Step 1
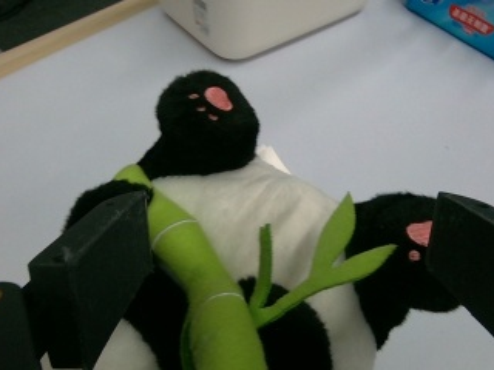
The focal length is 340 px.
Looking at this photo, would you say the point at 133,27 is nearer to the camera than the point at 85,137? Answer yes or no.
No.

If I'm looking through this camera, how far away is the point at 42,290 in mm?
61 mm.

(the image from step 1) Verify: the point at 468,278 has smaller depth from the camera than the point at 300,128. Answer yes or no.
Yes.

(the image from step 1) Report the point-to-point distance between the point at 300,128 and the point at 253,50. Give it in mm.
121 mm.

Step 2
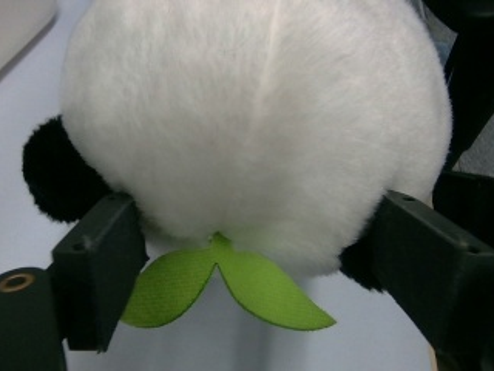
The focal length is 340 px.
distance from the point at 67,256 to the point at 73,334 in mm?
18 mm.

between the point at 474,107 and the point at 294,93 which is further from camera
The point at 474,107.

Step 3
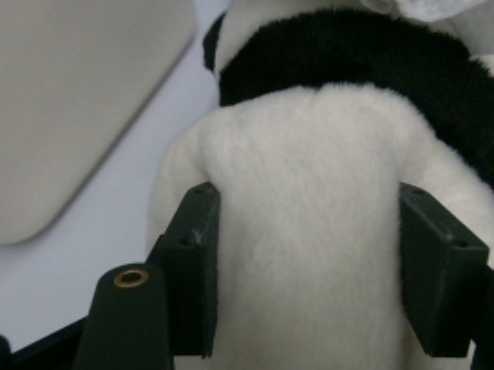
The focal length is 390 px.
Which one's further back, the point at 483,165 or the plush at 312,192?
The point at 483,165.

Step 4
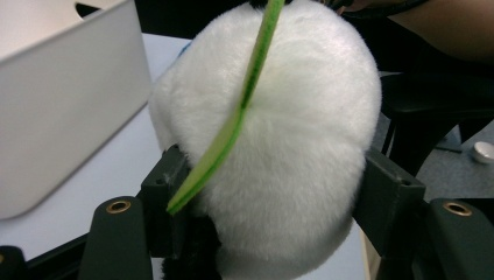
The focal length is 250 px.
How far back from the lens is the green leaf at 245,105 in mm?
81 mm.

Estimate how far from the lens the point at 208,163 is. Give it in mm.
78 mm.

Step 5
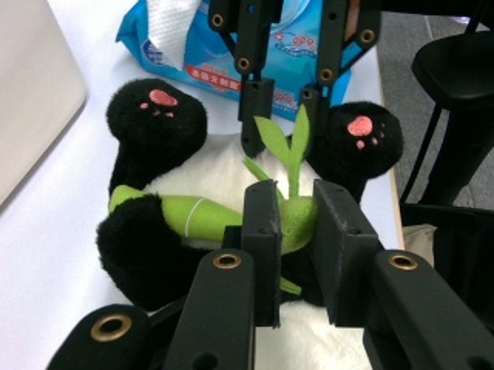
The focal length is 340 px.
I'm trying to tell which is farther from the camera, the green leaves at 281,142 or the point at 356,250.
The green leaves at 281,142.

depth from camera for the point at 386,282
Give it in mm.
64 mm.

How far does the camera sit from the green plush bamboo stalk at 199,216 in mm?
139 mm.

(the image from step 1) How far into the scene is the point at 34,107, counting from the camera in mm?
330 mm.

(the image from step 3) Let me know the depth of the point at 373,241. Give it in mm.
87 mm.

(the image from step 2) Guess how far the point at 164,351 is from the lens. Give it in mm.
171 mm.

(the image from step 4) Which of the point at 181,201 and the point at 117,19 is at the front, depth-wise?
The point at 181,201.

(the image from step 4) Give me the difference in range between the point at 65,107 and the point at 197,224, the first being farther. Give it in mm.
165 mm.

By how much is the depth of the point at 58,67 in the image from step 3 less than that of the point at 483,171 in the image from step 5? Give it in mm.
846 mm.

